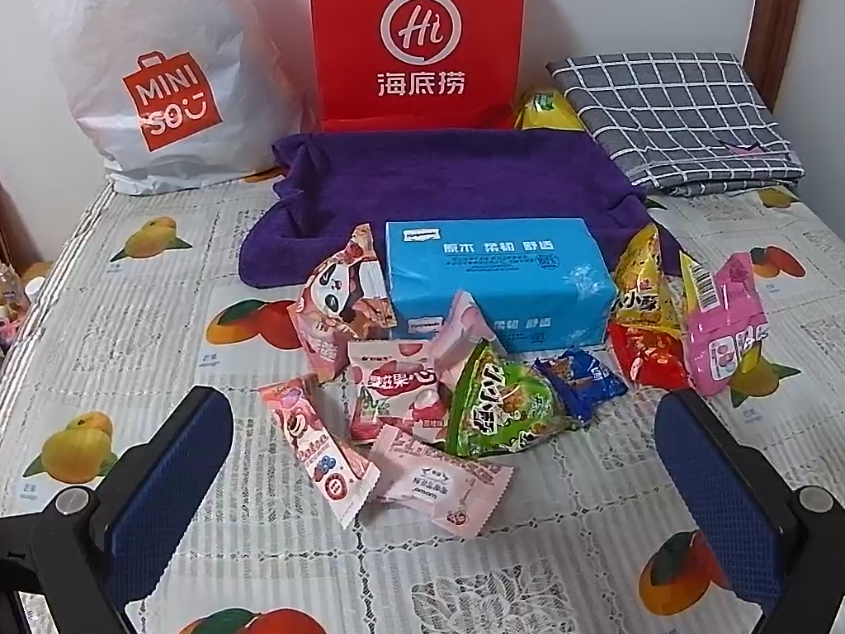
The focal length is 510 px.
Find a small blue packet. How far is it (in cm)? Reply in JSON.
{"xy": [575, 375], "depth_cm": 31.8}
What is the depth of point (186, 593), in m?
0.199
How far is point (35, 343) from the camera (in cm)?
32.2
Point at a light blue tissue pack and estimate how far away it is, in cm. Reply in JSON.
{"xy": [538, 278], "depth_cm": 33.5}
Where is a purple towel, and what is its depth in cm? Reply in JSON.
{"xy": [346, 177], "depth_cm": 53.7}
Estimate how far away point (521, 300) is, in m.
0.330
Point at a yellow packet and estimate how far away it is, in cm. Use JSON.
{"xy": [543, 106], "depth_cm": 60.6}
